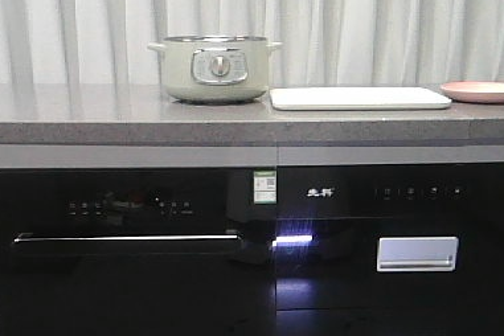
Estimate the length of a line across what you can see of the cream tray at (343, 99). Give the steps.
Physical size ≈ 38.2 cm
Edge pixels: (270, 99), (450, 99)
Size in pixels = 450 - 270 = 180 px
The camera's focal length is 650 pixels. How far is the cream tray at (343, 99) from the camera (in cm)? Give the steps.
Distance from the camera = focal length · physical size / size in pixels = 650 · 38.2 / 180 = 137.9 cm
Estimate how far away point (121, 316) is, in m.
1.378
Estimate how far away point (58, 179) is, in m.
1.272
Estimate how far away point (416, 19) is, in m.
1.785
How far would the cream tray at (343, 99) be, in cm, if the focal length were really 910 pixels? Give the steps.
Distance from the camera = focal length · physical size / size in pixels = 910 · 38.2 / 180 = 193.1 cm
